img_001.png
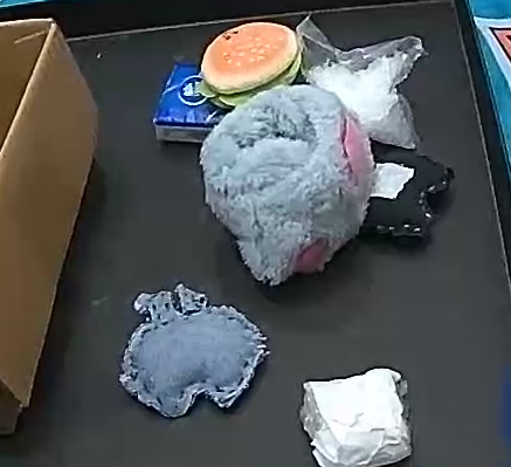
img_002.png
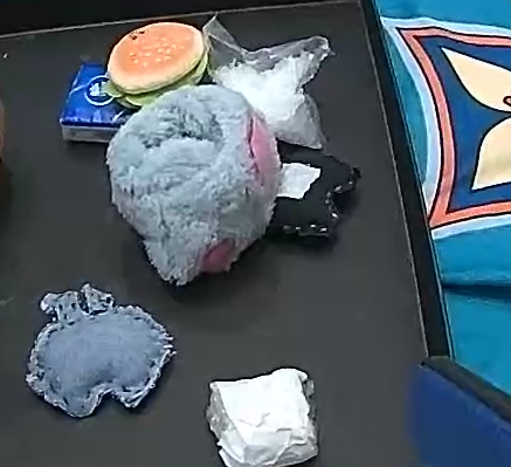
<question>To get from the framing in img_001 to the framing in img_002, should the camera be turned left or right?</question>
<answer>right</answer>
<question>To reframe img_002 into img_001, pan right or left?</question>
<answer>left</answer>
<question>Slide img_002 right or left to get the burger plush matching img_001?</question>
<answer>right</answer>
